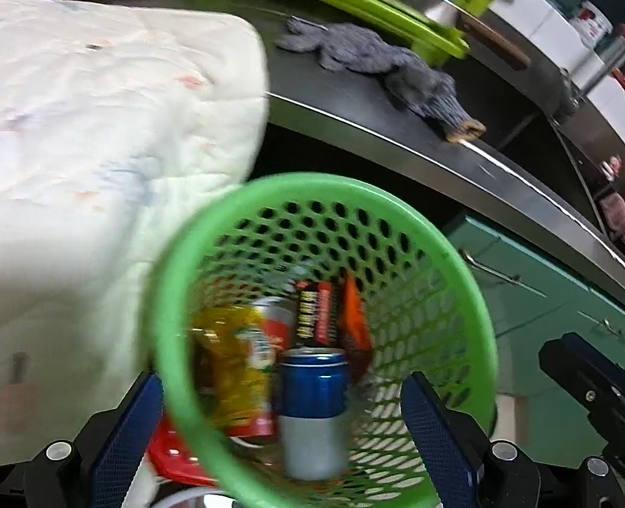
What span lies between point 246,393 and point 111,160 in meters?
0.202

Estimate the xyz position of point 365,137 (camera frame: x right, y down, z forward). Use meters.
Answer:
(0.048, -0.104, 0.313)

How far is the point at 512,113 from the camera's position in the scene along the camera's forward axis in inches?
29.30

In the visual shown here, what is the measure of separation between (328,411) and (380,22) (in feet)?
1.490

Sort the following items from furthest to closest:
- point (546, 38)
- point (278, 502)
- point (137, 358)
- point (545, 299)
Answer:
1. point (546, 38)
2. point (545, 299)
3. point (137, 358)
4. point (278, 502)

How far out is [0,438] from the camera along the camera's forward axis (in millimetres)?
94

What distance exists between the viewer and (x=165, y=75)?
22.6 centimetres

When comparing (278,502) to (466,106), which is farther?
(466,106)

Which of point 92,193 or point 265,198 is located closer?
point 92,193

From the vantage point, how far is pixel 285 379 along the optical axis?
282 mm

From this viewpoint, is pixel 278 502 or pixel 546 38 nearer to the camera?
pixel 278 502

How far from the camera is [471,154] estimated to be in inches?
14.80

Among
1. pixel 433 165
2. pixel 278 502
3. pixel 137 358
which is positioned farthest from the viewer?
pixel 433 165

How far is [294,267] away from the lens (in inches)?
15.16

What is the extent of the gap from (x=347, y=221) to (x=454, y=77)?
59.0 cm

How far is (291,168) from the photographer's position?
1.164 feet

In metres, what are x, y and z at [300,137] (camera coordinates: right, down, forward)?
(-0.010, -0.110, 0.333)

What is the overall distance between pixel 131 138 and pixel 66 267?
92 mm

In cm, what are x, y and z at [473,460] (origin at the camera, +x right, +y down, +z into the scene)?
(4.0, 4.8, 7.1)

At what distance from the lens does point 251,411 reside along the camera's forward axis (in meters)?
0.279

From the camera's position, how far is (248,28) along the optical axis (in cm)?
27.0

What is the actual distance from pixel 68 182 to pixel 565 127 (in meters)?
0.995

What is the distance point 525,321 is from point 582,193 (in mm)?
284
